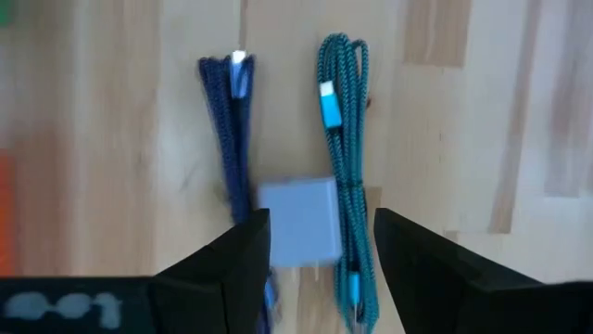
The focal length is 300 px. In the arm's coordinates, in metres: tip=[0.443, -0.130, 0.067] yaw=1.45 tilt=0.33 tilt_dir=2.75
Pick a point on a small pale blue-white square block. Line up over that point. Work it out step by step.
Small pale blue-white square block: at (298, 224)
Spot straight below the gripper: (310, 204)
Gap right in the image ≈ -0.006 m
Gap up in the image ≈ -0.010 m
Image right, in the arm's axes = (cos(yaw), sin(yaw)) = (cos(1.45), sin(1.45)) = (0.121, 0.993)
Image up, in the arm's axes = (-sin(yaw), cos(yaw)) = (-0.993, 0.121)
Move = gap right · image right + gap up · image up = -0.006 · (0.121, 0.993) + (-0.010) · (-0.993, 0.121) = (0.009, -0.007) m
New position = tip + move = (0.443, -0.130) + (0.009, -0.007) = (0.452, -0.137) m
Distance to move = √(0.009² + (-0.007)²) = 0.011 m
Lined up before moving (within 0.02 m)? 0.011 < 0.02, so yes
